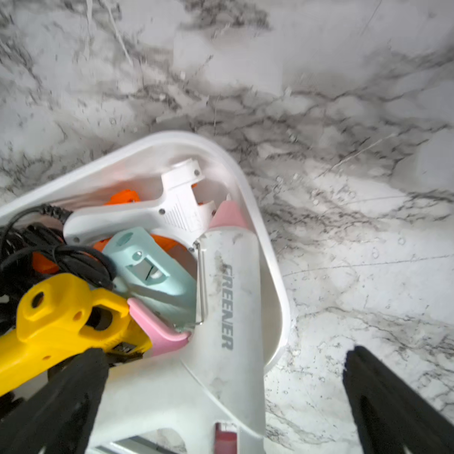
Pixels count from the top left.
**Question:** To get the yellow glue gun at (61, 306) sliding toward the white glue gun at (172, 216), which side of it do I hit, right or left, camera view?
**Answer:** Left.

**Question:** To set a block down between the yellow glue gun at (61, 306) and the white glue gun at (172, 216) in the image, which side of the white glue gun at (172, 216) should it go on, left or right?
**Answer:** Left.

